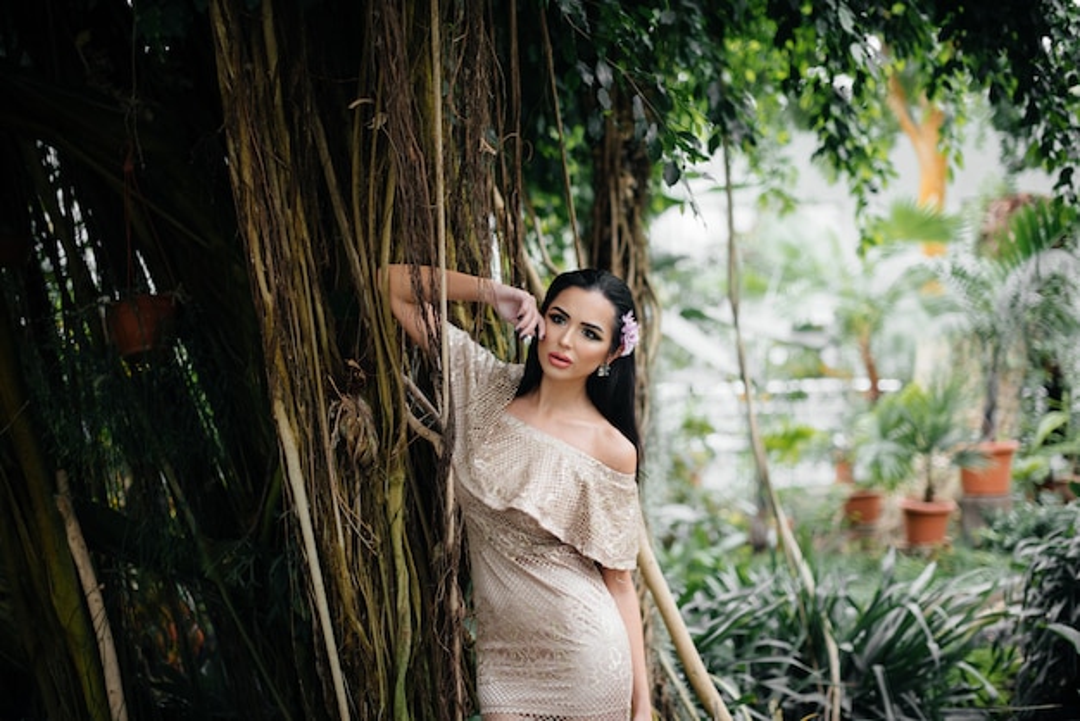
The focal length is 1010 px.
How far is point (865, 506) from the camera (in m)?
5.52
